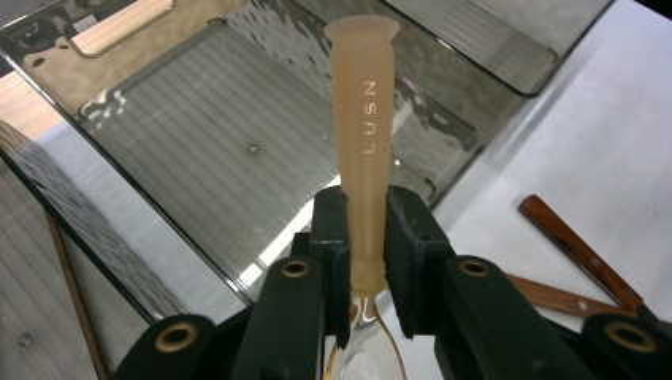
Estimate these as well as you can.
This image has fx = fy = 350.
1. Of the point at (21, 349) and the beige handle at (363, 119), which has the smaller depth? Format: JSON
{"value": "beige handle at (363, 119)"}
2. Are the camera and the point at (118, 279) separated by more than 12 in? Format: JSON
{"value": false}
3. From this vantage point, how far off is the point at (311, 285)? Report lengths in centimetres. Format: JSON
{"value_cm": 6.4}
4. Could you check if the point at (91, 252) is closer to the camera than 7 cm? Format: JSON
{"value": false}
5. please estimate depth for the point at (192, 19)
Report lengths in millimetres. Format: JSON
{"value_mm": 302}
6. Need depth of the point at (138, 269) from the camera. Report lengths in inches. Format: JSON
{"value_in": 8.0}
